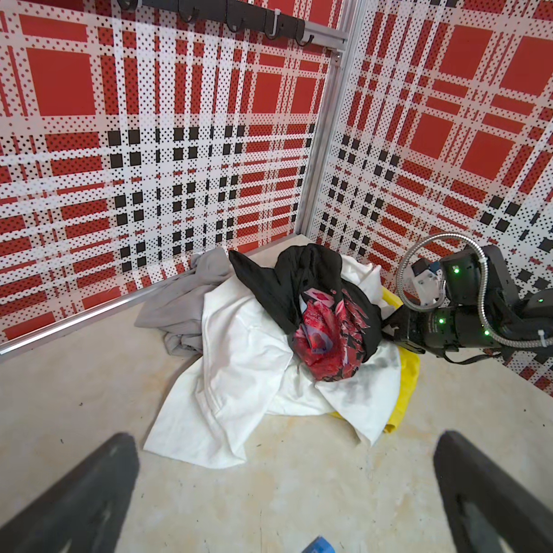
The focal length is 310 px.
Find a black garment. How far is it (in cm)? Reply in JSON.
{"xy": [335, 331], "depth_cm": 45.9}
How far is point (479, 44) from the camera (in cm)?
55.7
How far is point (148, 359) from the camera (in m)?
0.51
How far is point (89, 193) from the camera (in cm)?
49.5
